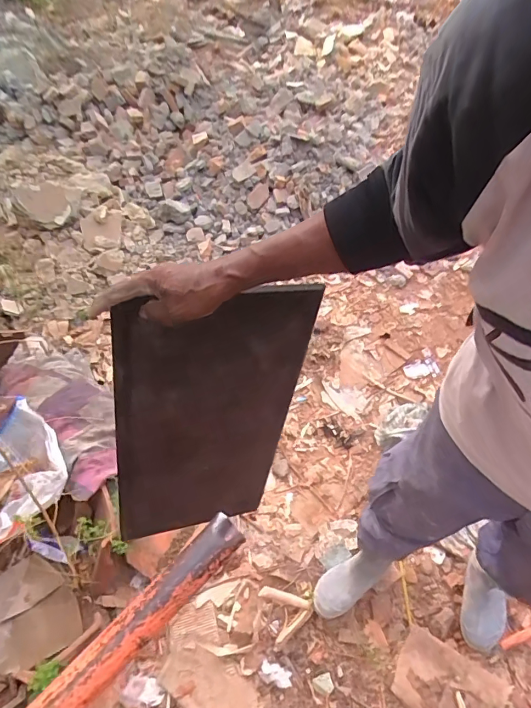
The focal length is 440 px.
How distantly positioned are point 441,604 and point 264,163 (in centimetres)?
188.2

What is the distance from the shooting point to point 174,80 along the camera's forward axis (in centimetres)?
242.9

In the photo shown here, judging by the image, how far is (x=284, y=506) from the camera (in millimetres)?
1319

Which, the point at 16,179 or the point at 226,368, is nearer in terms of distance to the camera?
the point at 226,368

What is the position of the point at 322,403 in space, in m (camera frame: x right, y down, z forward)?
(0.200, 0.173, 1.545)

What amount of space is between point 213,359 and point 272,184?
1665 millimetres

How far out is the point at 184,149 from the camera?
7.991ft

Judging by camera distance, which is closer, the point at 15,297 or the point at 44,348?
the point at 44,348

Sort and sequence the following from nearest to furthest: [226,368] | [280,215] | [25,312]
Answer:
[226,368] → [25,312] → [280,215]

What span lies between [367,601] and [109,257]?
1651mm

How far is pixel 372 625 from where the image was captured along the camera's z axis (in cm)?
111.2

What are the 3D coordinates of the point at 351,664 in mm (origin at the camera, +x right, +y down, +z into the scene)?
(207, 749, 1060)

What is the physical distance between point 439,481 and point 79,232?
6.243 feet

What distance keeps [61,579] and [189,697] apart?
1.409 feet

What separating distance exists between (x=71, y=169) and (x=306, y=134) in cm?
124.4

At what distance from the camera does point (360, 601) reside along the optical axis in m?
1.14

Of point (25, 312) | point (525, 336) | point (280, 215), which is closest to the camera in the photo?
point (525, 336)

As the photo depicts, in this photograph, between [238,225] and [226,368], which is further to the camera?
[238,225]

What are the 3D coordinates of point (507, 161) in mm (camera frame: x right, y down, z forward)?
(129, -103, 234)

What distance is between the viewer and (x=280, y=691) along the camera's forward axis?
3.357 ft

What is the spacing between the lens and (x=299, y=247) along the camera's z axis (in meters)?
0.49

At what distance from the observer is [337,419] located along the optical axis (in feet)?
4.94

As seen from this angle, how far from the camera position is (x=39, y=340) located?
4.775ft
